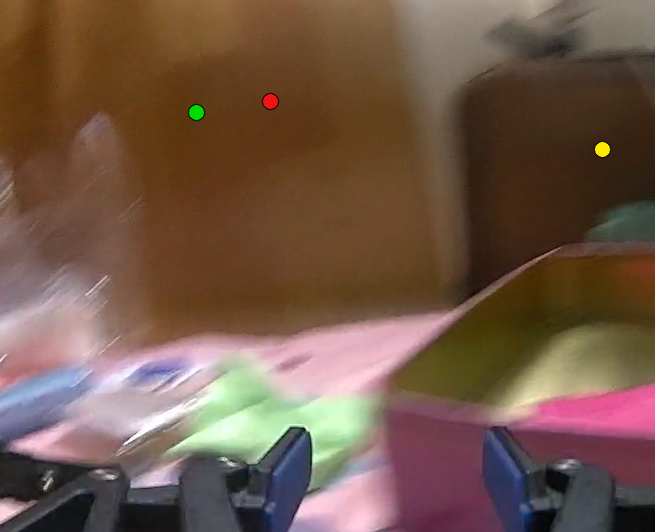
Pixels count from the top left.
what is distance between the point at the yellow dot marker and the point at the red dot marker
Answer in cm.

34.5 cm

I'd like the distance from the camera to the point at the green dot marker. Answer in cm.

58.6 cm

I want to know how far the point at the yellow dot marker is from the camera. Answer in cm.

51.0 cm

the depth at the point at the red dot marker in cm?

57.0 cm

